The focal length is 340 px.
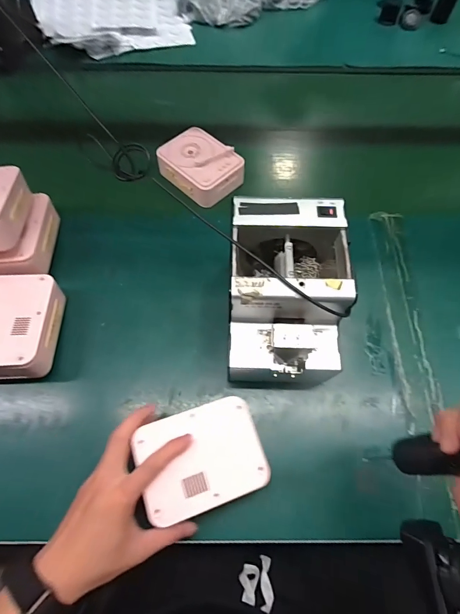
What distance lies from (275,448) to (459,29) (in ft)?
3.382

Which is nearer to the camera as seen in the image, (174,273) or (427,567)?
(427,567)

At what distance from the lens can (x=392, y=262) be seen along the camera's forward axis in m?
0.516

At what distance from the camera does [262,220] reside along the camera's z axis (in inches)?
14.57

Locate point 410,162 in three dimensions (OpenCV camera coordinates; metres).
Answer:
(0.408, -0.326, 0.777)

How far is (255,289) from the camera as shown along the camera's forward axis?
1.103 feet

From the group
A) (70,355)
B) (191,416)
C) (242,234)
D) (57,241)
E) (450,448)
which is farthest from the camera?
(57,241)

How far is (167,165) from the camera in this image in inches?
22.00

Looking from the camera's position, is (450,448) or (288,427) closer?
(450,448)

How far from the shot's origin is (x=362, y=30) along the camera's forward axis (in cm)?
77.3

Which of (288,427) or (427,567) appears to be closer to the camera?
(427,567)

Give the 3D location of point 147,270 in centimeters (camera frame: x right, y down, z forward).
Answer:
(-11.7, -5.2, 48.6)

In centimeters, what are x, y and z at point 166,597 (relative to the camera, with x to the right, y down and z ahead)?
(-7.3, 33.3, 39.5)

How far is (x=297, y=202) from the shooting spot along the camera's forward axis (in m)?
0.375

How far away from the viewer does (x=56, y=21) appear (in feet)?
2.443

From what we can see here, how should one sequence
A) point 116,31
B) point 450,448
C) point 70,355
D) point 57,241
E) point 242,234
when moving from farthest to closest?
point 116,31 → point 57,241 → point 70,355 → point 242,234 → point 450,448

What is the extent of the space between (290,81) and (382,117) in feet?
0.764

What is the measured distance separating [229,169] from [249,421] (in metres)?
0.389

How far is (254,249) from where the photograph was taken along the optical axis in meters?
0.418

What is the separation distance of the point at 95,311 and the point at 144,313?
0.215 ft

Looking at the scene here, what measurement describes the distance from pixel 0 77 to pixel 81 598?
90.4 centimetres

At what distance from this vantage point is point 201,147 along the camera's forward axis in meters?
0.570

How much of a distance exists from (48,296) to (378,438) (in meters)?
0.446
